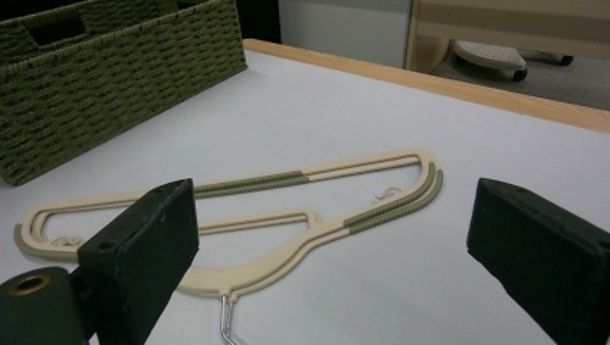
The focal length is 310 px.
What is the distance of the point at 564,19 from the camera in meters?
1.087

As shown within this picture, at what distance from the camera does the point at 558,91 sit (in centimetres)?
151.7

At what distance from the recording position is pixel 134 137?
41.6cm

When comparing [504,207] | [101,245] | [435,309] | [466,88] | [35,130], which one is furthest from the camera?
[466,88]

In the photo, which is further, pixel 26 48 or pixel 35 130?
pixel 26 48

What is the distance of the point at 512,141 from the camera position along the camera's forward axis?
0.341 m

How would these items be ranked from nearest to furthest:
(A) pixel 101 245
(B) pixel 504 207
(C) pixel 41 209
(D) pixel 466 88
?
(A) pixel 101 245 < (B) pixel 504 207 < (C) pixel 41 209 < (D) pixel 466 88

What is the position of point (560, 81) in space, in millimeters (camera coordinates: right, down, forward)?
(1307, -465, 1584)

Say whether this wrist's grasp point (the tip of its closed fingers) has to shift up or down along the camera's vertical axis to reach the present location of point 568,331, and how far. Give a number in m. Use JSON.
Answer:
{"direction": "down", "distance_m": 0.028}

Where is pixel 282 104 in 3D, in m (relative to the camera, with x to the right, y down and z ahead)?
(-0.031, -0.097, 0.449)

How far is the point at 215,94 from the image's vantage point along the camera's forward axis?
494 mm

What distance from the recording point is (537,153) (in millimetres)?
323

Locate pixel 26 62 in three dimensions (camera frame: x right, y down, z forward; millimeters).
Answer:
(-293, -116, 328)

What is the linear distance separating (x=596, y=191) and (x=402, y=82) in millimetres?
298

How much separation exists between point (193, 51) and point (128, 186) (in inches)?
9.23

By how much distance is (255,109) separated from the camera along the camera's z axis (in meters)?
0.444

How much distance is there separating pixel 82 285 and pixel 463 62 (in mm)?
2141

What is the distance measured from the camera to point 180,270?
82 mm

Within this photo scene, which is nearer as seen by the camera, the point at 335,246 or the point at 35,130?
the point at 335,246

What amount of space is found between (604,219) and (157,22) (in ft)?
1.726

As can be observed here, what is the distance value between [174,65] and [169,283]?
1.464ft

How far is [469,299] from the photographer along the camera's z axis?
8.52 inches

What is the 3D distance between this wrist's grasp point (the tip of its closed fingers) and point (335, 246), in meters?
0.159

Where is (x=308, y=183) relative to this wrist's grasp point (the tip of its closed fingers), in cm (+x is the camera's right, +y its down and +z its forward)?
(-0.5, 0.5, 20.9)

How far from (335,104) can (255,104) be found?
0.118 meters

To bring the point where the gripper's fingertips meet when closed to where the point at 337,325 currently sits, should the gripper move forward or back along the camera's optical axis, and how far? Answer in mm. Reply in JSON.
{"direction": "forward", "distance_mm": 100}
